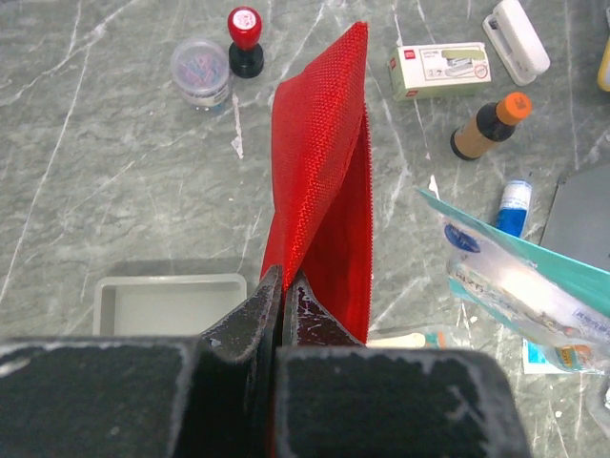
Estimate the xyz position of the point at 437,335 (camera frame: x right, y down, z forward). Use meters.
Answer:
(0.151, 0.117, 0.419)

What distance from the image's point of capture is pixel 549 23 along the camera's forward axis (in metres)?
0.516

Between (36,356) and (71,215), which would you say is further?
(71,215)

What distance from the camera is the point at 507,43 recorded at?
18.99 inches

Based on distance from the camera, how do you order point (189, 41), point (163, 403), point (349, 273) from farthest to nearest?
point (189, 41) > point (349, 273) > point (163, 403)

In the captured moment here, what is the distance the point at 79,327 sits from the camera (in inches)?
14.92

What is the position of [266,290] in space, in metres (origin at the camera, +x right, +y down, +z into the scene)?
(-0.011, 0.018, 0.114)

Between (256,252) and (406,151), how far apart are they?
21.9 cm

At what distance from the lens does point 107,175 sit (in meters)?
0.409

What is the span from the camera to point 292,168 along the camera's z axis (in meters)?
0.124

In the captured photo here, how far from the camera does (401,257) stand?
432mm

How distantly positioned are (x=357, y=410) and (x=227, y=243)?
0.390 m

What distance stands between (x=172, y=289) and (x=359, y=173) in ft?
1.008

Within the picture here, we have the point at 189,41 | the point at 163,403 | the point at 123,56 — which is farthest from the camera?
the point at 123,56

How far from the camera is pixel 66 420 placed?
3.0cm

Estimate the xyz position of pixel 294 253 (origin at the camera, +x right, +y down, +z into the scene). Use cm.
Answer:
(-0.3, 0.7, 11.9)

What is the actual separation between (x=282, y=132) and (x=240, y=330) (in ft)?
0.270

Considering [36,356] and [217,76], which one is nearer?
[36,356]

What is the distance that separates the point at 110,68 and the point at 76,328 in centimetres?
29.4

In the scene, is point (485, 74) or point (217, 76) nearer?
point (217, 76)

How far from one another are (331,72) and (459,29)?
0.488 metres

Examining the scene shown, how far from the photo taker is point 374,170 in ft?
1.465

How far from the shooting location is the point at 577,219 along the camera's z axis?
1.350 feet
